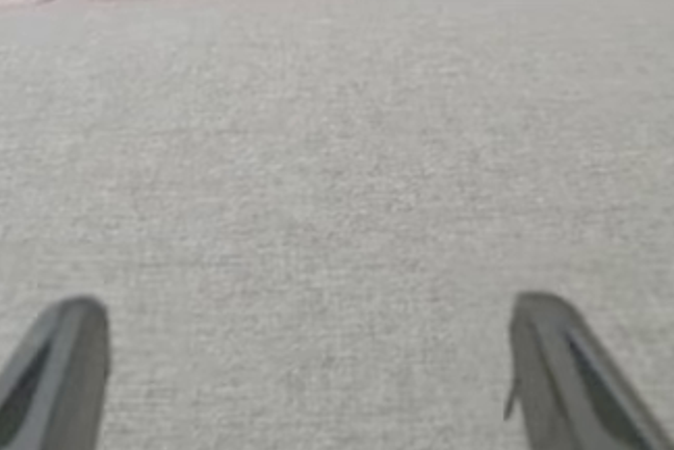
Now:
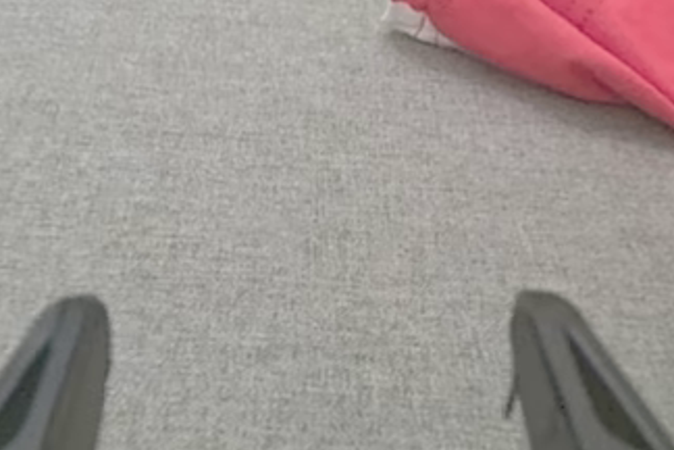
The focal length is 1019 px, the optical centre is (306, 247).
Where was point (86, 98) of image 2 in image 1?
[62, 234]
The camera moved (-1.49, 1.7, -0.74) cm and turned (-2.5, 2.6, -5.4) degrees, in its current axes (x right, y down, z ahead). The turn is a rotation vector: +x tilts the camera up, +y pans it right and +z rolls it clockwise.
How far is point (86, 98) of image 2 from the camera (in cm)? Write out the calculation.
Match in image 1: (62, 234)
Lens distortion: small
Corrected for the turn = (62, 234) rotated by (2.5, -2.6, 5.4) degrees = (17, 164)
Disparity in x = 17 - 86 = -69 px
Pixels from centre = 17 - 306 = -289 px
Depth = (focal length * move right - pixels from centre * move ahead) / disparity = (1019 * (-1.49) - (-289) * (-0.74)) / (-69) = (-1518.31 - 213.86) / (-69) = -1732.17 / (-69) = 25.1 cm
